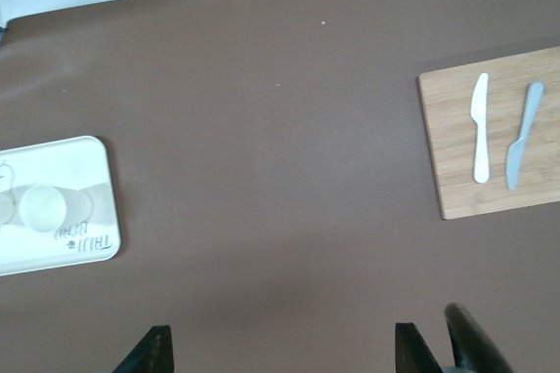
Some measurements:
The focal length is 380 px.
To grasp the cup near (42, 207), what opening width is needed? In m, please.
0.067 m.
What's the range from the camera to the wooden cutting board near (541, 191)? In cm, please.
59.4 cm.
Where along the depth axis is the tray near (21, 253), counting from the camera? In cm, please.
67.4 cm.
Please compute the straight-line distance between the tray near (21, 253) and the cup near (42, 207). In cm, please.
14.4 cm.
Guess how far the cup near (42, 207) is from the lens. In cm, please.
60.1 cm.
